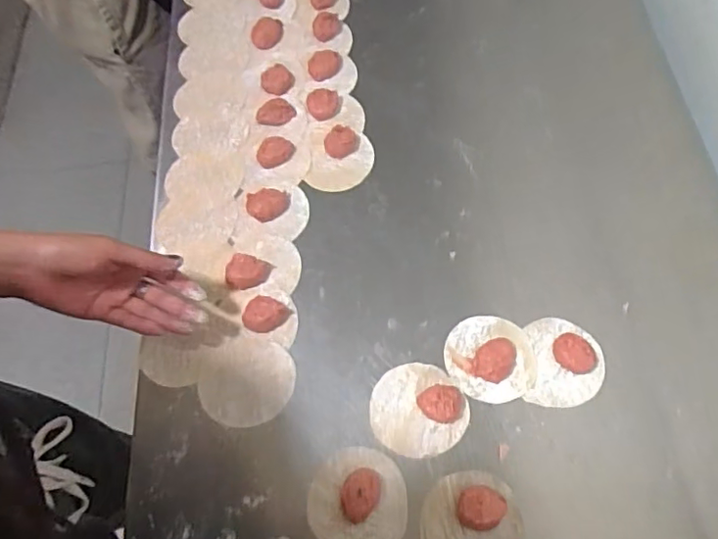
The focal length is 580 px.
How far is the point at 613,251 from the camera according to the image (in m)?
0.567

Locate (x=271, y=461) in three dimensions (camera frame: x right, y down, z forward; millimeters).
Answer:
(-75, 167, 514)

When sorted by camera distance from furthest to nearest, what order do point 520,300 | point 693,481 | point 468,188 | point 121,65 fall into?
point 121,65 > point 468,188 > point 520,300 > point 693,481

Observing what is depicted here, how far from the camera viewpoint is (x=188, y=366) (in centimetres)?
56.0

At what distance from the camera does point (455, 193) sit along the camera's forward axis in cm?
62.7

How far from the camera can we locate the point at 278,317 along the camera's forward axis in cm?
56.2

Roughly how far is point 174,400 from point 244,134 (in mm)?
304

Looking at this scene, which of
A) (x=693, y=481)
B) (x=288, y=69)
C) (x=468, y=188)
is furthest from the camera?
(x=288, y=69)

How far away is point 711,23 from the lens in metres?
0.623

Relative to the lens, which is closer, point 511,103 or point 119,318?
point 119,318

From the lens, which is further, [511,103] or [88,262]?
[511,103]

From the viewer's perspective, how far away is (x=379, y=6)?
78.3 centimetres

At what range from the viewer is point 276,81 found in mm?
706

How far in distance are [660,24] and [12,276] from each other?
71.3cm

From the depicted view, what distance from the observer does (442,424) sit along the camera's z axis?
0.510 m

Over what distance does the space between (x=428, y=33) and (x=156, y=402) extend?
544 mm

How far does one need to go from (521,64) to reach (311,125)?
27.2 cm

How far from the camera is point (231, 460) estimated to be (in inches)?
20.41

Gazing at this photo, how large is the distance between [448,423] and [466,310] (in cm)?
11.1

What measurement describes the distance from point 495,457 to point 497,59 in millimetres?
483

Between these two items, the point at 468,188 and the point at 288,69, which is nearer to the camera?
the point at 468,188

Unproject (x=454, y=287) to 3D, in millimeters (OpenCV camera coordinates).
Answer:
(96, 18, 575)

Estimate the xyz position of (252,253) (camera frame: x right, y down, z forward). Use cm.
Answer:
(-10.9, -1.7, 60.7)
